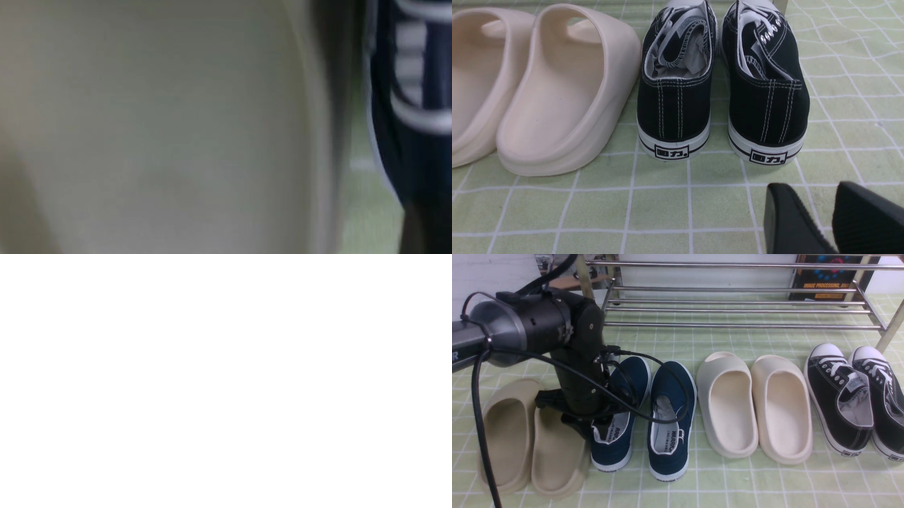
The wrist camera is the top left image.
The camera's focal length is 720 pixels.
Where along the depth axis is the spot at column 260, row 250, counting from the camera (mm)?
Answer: about 181 mm
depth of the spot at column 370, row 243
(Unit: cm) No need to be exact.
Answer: about 21 cm
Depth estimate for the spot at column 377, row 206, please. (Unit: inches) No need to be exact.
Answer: about 8 in
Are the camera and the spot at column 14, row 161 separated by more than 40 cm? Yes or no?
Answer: no
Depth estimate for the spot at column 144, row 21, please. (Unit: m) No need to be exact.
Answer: about 0.16 m
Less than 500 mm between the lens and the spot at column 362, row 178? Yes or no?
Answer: yes
